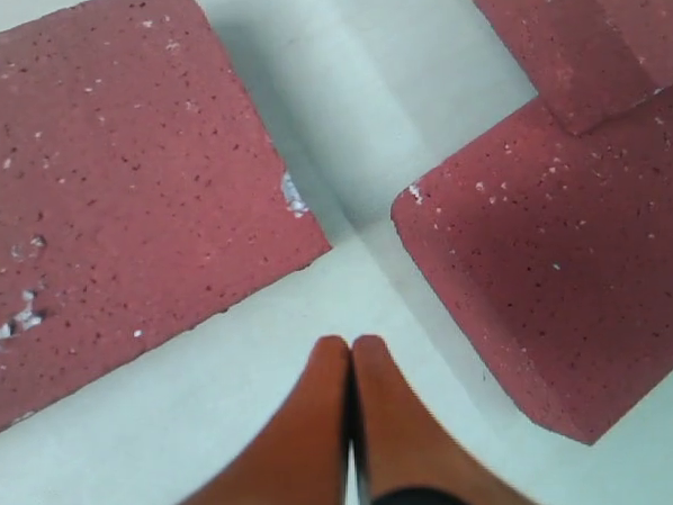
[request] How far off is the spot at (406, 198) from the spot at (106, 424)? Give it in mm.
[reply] About 147 millimetres, straight-line.
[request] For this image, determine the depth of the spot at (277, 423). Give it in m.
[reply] It's roughly 0.083 metres from the lens.
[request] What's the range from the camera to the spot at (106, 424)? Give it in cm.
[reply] About 22.2 centimetres.
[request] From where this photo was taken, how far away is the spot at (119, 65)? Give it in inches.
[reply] 7.5 inches.
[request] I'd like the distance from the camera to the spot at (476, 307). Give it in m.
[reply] About 0.217 metres from the camera.
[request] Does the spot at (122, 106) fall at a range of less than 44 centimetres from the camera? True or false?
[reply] true
